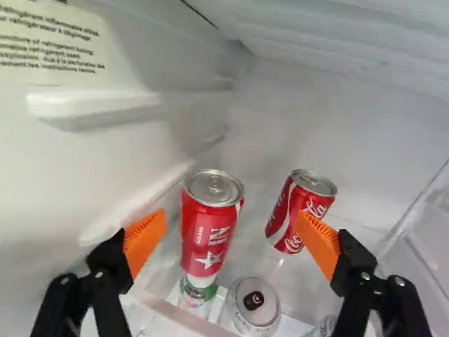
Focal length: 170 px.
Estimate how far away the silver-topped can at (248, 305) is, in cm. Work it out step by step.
Physical size ≈ 6.3 cm
Opposite edges: (225, 299), (281, 314)
Size in pixels = √((281 − 225)² + (314 − 299)²) = 58 px
Distance from the camera = focal length × physical size ÷ size in pixels = 170 × 6.3 ÷ 58 = 18.5 cm
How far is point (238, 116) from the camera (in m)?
0.319
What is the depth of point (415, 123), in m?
0.246
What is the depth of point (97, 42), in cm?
8.1
